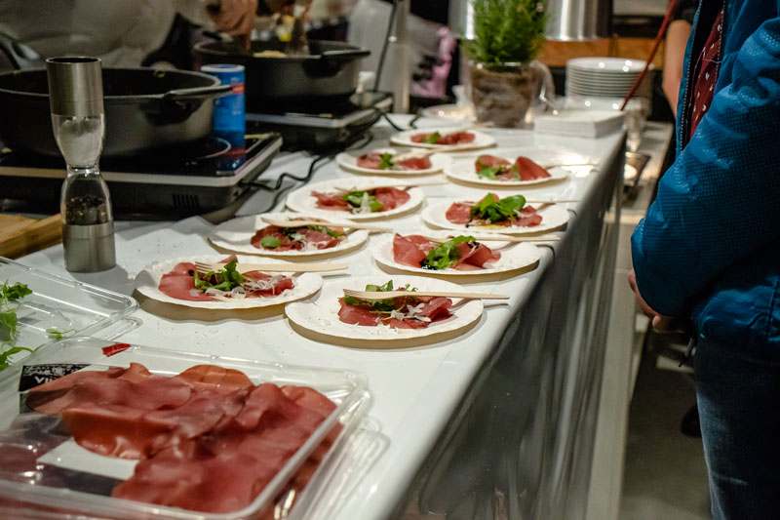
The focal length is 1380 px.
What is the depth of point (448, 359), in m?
1.286
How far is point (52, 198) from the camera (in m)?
1.730
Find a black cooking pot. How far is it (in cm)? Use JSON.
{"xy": [291, 71], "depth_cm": 208.3}
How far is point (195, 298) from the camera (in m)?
1.408
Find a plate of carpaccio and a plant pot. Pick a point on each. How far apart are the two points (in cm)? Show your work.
Plate of carpaccio: pixel (384, 311), depth: about 138.6 cm
Plant pot: pixel (508, 92), depth: about 244.5 cm
Difference in the image plane: about 41.1 cm
Depth difference = 244.5 - 138.6 = 105.9 cm
Straight-line distance = sqrt(difference in the image plane^2 + depth difference^2) = sqrt(41.1^2 + 105.9^2) = 113.6 cm
